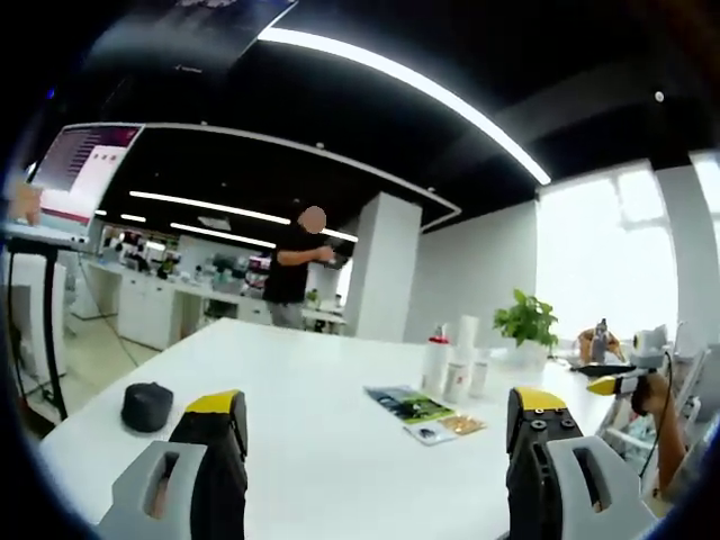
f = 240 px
I'm checking: the spot at <412, 476> further than 0.075 metres from the camera?
A) Yes
B) No
A

I'm checking: the spot at <255, 136> further than 4.6 metres from the camera?
A) No
B) Yes
A

I'm checking: the spot at <434, 358> further than 0.4 metres from the camera?
A) No
B) Yes
B

I'm checking: the spot at <493, 209> further than 2 metres from the camera?
A) Yes
B) No
A

I'm checking: the spot at <532, 231> further than 1 metre from the camera?
A) Yes
B) No
A

